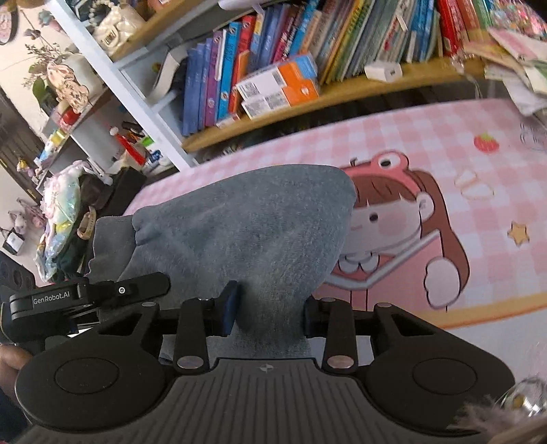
[INFO] point column 375, row 128 depth value: 34.0 cm
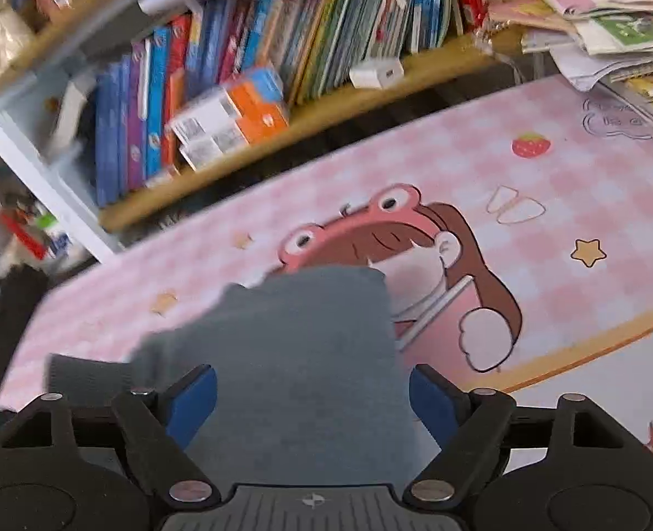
[INFO] point column 82, row 103 depth value: 46.1 cm
